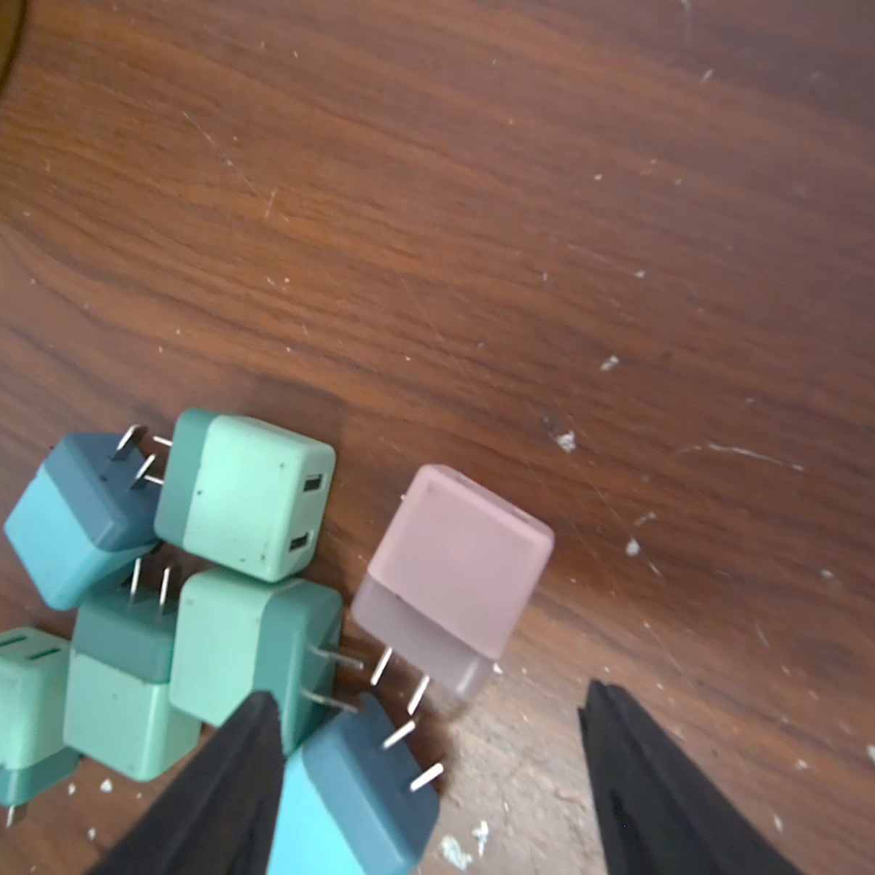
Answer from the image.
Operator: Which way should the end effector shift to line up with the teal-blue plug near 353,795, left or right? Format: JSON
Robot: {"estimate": "left"}
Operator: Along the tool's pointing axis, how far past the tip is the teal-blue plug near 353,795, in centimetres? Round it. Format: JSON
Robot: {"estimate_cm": 2}
